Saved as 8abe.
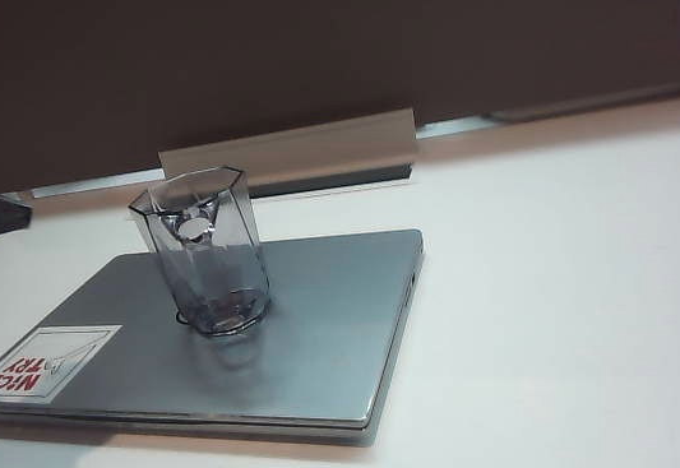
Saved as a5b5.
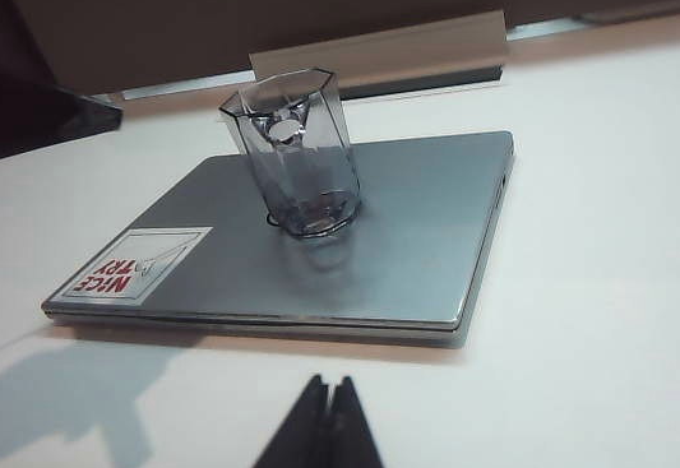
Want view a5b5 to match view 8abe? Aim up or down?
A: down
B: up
B
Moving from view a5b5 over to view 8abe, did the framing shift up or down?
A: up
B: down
A
